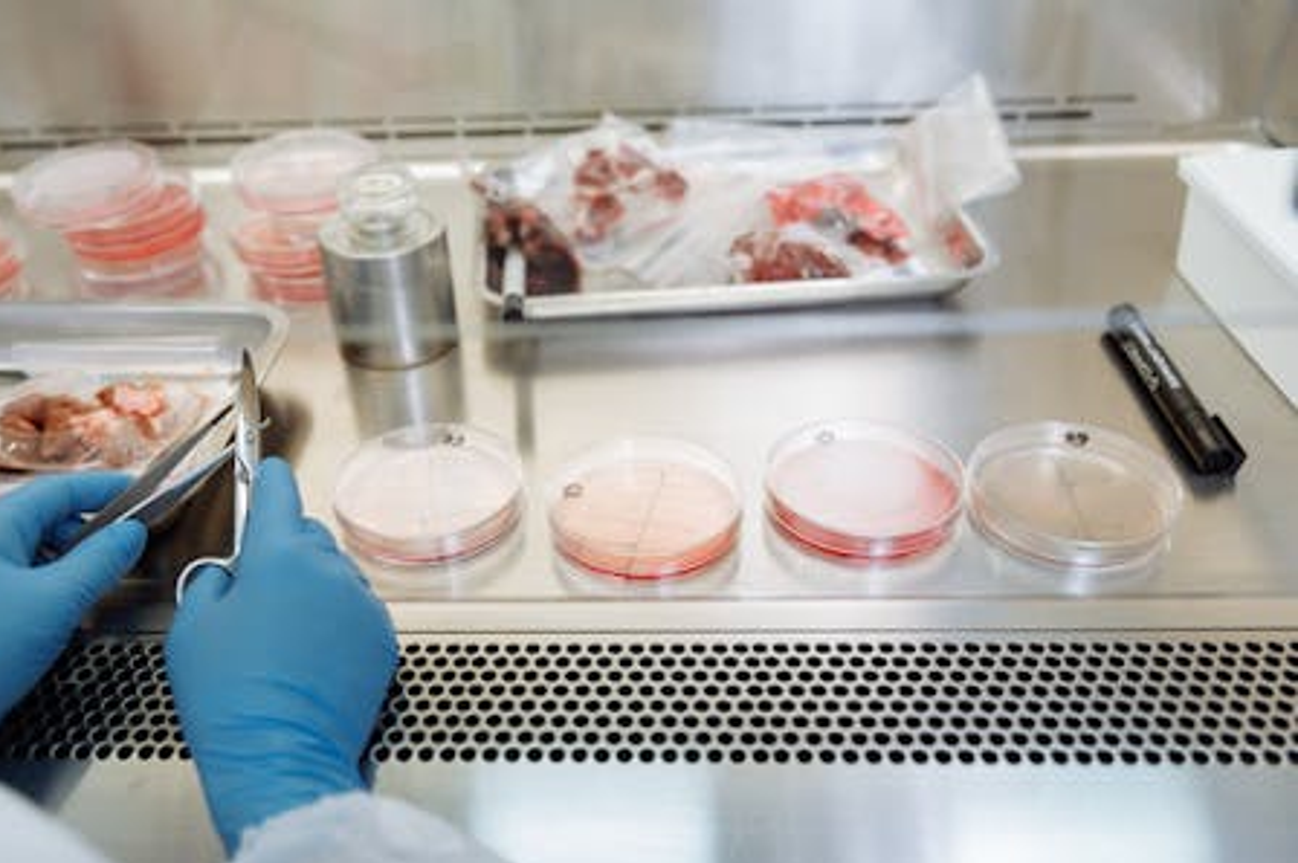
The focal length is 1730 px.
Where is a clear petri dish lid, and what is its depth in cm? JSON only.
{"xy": [1073, 493], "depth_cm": 77.3}
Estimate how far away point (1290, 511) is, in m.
0.765
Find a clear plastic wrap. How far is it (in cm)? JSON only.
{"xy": [754, 207], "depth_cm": 96.1}
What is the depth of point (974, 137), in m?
0.945
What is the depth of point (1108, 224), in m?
0.982
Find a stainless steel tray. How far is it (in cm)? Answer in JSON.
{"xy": [760, 293], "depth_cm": 88.0}
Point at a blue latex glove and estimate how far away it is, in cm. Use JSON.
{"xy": [279, 667], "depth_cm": 67.5}
